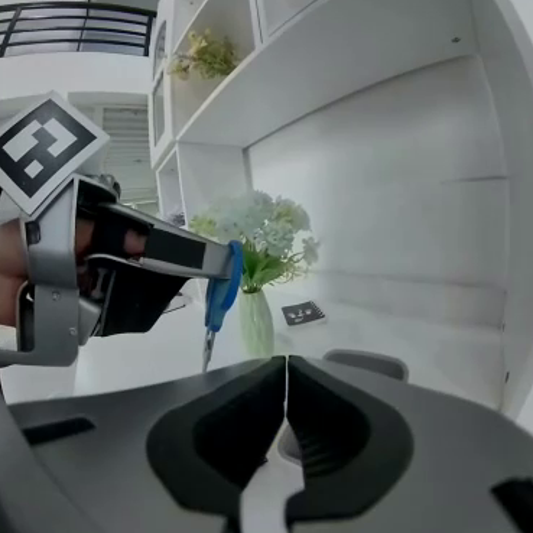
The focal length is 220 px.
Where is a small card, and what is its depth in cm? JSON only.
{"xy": [304, 312], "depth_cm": 48.3}
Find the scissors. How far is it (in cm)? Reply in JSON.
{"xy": [218, 292], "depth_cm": 16.4}
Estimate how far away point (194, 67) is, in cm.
45.5
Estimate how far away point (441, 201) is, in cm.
35.6
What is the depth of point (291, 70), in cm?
32.5
